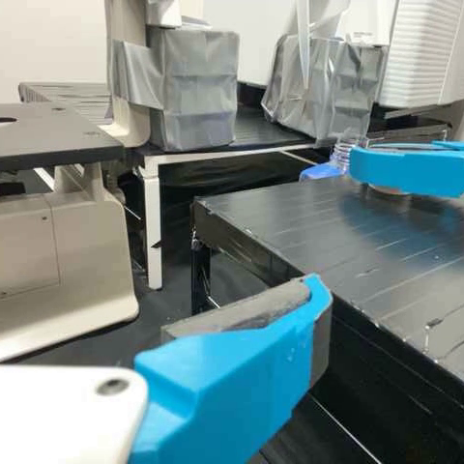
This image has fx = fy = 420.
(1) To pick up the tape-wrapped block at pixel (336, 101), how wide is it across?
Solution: 14.3cm.
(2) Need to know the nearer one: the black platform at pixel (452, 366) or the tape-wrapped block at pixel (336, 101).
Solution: The black platform.
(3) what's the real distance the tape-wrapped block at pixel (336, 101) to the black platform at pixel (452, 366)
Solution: 38.2cm.
